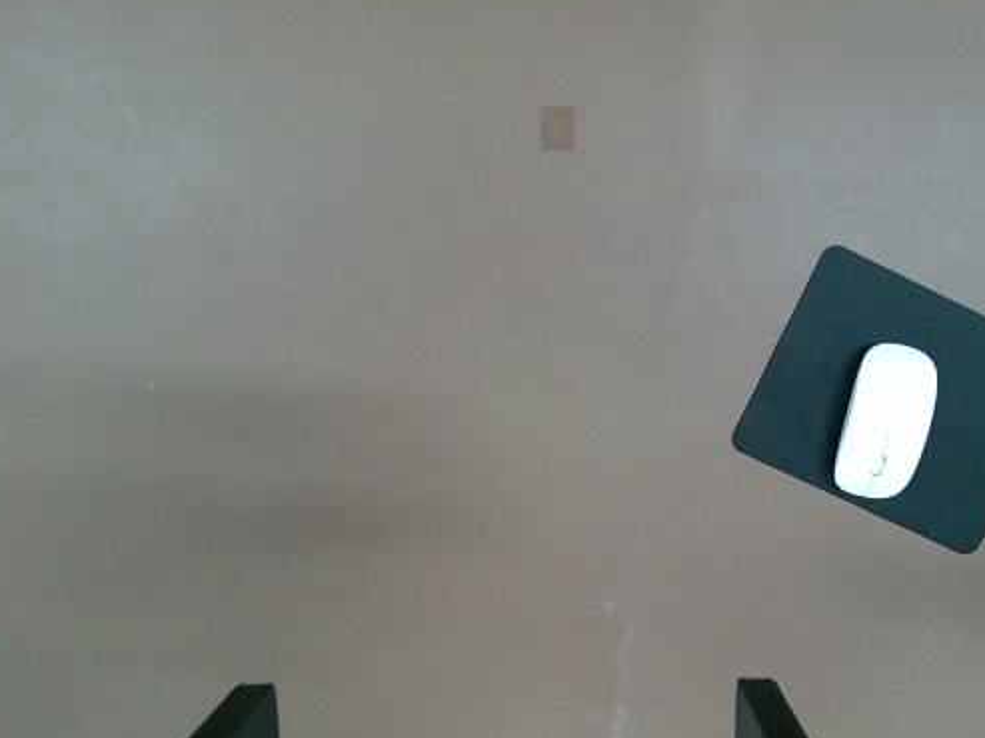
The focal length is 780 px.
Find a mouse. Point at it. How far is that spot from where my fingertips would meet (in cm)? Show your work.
Where the fingertips would meet: at (511, 695), depth ≈ 16.4 cm
Mouse: at (898, 383), depth ≈ 53.5 cm
Forward = object depth - fingertip depth = 53.5 - 16.4 = 37.1 cm
Right of the fingertips ≈ 24.5 cm
Down from the fingertips ≈ -7.6 cm
Distance = sqrt(forward^2 + right^2 + down^2) = sqrt(37.1^2 + 24.5^2 + (-7.6)^2) = 45.1 cm
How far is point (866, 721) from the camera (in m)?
0.599
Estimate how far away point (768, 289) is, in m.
0.550
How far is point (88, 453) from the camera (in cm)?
56.8
